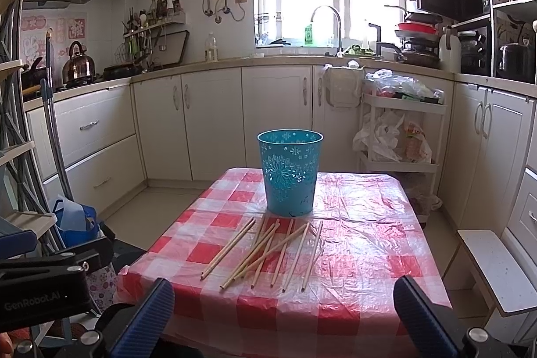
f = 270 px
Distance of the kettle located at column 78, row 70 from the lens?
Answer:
The camera is 114 cm from the kettle located at column 78, row 70.
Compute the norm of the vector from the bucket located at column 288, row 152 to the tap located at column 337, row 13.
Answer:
Just about 156 cm.
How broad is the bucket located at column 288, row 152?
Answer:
About 11 cm across.
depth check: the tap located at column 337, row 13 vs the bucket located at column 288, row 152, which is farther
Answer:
The tap is further away.
